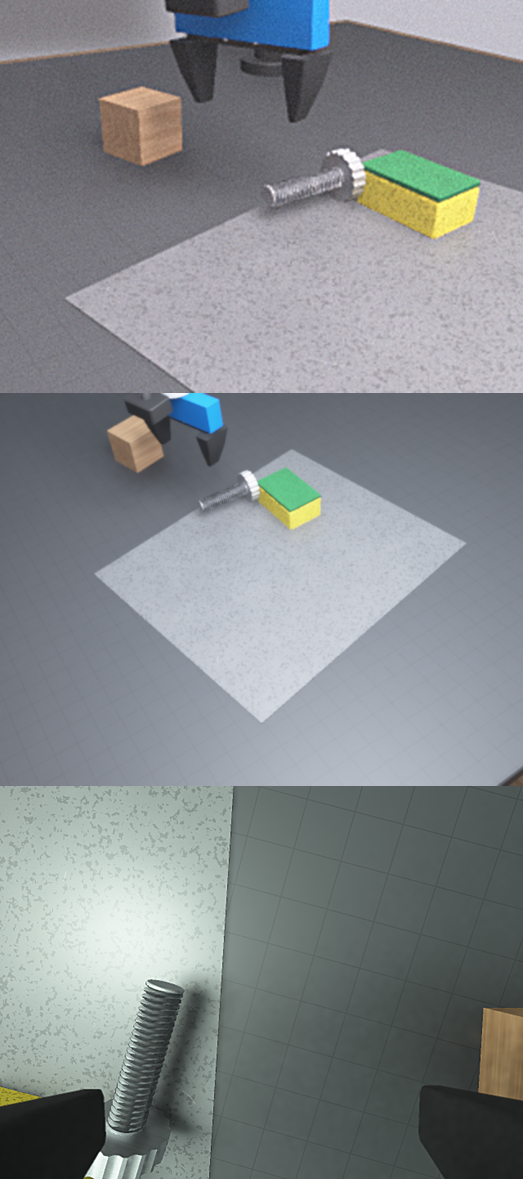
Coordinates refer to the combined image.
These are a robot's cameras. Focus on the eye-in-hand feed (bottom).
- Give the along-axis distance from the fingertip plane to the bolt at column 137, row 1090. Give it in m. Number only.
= 0.052
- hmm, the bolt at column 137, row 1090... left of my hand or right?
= left
